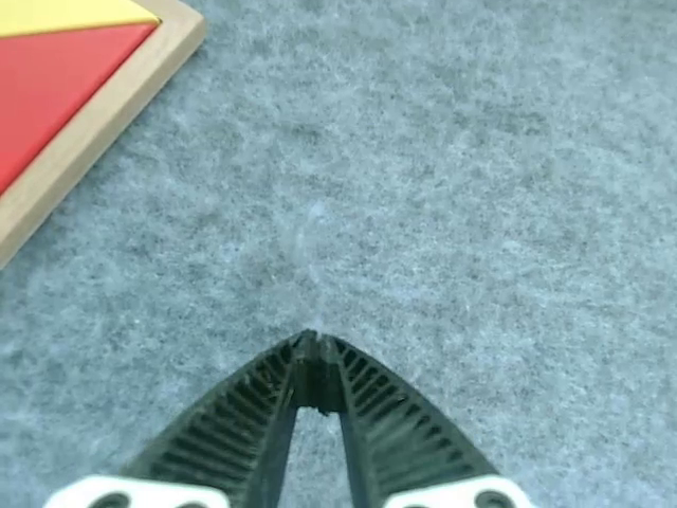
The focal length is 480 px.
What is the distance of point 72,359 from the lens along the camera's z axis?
0.135 meters

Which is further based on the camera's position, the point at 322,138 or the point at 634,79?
the point at 634,79

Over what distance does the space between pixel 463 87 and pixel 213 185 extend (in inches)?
3.82

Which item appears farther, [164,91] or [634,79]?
[634,79]

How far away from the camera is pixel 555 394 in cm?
15.3

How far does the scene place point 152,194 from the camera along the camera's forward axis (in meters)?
0.151

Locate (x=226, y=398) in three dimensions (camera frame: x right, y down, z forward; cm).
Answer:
(-2.5, 2.9, 9.8)

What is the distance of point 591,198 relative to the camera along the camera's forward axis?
17.1 centimetres

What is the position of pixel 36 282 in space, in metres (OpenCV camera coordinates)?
(-0.092, 0.008, 0.139)

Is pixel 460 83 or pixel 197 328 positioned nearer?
pixel 197 328

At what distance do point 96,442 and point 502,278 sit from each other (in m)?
0.131

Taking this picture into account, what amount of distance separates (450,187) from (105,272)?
0.114m

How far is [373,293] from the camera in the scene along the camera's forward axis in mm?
152

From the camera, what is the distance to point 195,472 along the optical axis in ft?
0.263

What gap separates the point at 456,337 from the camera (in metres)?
0.153

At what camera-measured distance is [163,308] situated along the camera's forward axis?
0.142m

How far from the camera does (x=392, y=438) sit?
3.50 inches

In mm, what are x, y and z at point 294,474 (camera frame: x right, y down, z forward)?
(-16, 62, 134)

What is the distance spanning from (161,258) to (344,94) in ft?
0.273

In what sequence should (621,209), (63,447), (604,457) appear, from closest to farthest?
(63,447), (604,457), (621,209)

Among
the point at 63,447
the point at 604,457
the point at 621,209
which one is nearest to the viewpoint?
the point at 63,447

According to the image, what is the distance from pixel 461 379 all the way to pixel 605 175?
9.3cm

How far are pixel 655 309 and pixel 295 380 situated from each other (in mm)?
130
